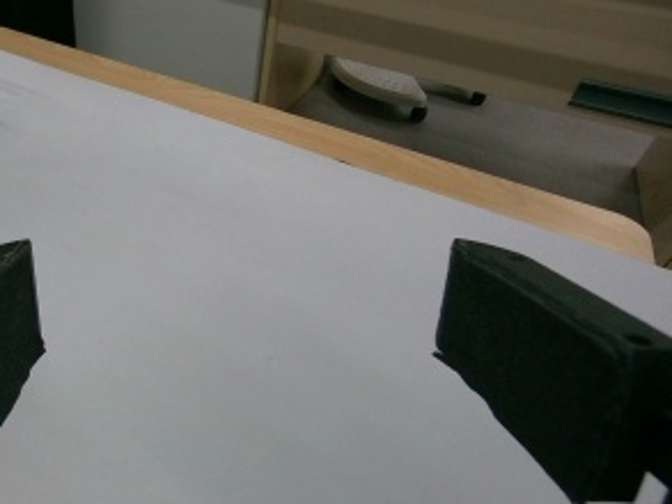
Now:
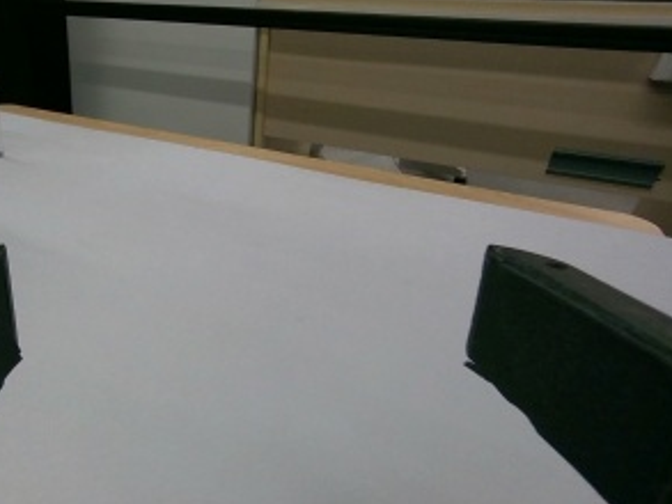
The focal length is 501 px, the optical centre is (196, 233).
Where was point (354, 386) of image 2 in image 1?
[308, 438]
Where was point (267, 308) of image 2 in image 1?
[240, 339]
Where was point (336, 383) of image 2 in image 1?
[291, 435]
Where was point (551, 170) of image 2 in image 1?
[574, 102]
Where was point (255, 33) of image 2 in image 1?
out of view
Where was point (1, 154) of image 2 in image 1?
out of view
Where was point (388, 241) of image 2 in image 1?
[370, 255]
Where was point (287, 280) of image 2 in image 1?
[264, 305]
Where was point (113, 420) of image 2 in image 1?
[87, 470]
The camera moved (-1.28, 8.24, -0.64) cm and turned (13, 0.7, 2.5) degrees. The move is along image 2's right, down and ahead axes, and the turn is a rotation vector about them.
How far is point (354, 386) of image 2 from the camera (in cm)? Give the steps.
Same point in image 1: (308, 438)
Lens distortion: small
With the camera's turn undone = (308, 438) rotated by (-13, -0.7, -2.5) degrees = (329, 580)
Disparity in y = 580 - 386 = 194 px
Pixels from centre = 580 - 233 = 347 px
Depth = (focal length * move down - pixels from centre * move ahead) / disparity = (501 * 8.24 - 347 * (-0.64)) / 194 = (4128.24 - (-222.08)) / 194 = 4350.32 / 194 = 22.4 cm
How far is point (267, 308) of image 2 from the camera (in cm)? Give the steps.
Same point in image 1: (240, 339)
Lens distortion: small
With the camera's turn undone = (240, 339) rotated by (-13, -0.7, -2.5) degrees = (245, 464)
Disparity in y = 464 - 308 = 156 px
Pixels from centre = 464 - 233 = 231 px
Depth = (focal length * move down - pixels from centre * move ahead) / disparity = (501 * 8.24 - 231 * (-0.64)) / 156 = (4128.24 - (-147.84)) / 156 = 4276.08 / 156 = 27.4 cm
